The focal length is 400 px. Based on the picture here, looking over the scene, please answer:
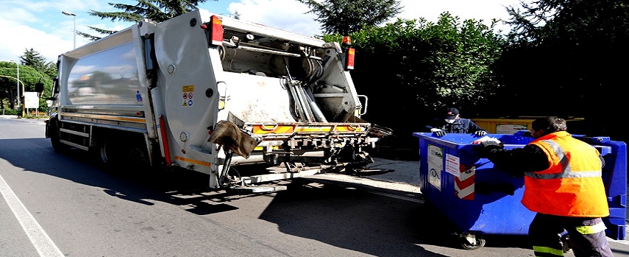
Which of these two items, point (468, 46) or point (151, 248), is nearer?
point (151, 248)

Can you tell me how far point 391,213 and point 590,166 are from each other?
8.07 feet

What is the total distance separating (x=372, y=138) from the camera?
584 cm

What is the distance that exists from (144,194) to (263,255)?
9.87ft

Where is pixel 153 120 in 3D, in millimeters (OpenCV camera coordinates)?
(-2200, -110, 5553)

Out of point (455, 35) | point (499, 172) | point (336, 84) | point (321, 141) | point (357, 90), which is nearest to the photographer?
point (499, 172)

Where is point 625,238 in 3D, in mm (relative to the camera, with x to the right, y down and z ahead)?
(3132, 1103, 3974)

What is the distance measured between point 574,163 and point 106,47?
282 inches

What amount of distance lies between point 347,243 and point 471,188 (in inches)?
48.3

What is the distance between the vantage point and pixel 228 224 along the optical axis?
4.34 meters

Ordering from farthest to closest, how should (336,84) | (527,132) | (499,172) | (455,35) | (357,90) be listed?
(357,90), (455,35), (336,84), (527,132), (499,172)

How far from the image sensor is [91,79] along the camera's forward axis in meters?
7.77

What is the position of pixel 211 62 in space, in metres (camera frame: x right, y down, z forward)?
(-1.18, -0.75, 4.65)

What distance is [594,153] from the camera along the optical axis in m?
2.71

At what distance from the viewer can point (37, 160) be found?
29.1ft

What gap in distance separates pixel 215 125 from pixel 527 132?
11.1 ft

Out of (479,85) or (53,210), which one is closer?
(53,210)

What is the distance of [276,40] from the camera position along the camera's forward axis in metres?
5.73

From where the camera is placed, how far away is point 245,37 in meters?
5.46

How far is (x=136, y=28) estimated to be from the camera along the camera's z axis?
5729mm

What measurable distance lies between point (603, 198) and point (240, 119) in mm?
3499

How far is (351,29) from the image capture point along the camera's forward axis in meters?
18.8
